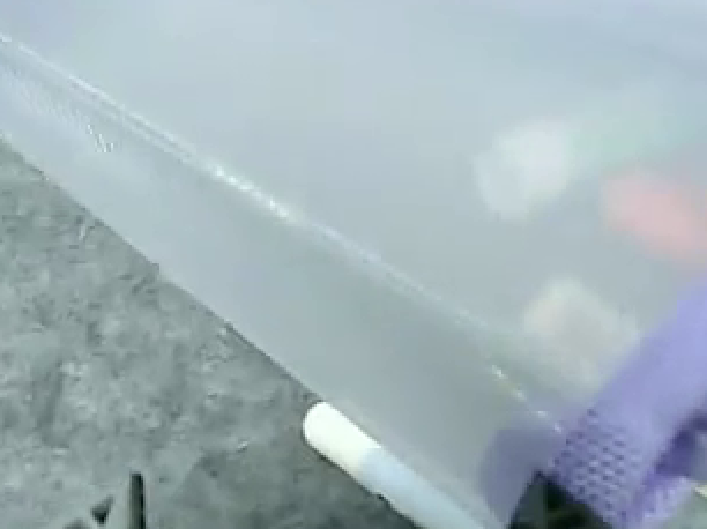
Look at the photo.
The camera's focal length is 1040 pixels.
Q: How far is the spot at pixel <266, 139> away from the spot at pixel <128, 527> in cm?
A: 14.2
Q: What's the distance to the spot at pixel <447, 17> from the camera position in cm?
A: 27.8
Q: Can you tell if the spot at pixel <5, 3> is more than 40 centimetres away from the camera? Reply YES or NO.
A: NO.
Q: How far away from the viewer does the spot at pixel <128, 527> sit in cm?
A: 10.8
Q: How far away does the spot at pixel <393, 1> sit from the point where this was shot in cm?
A: 28.1
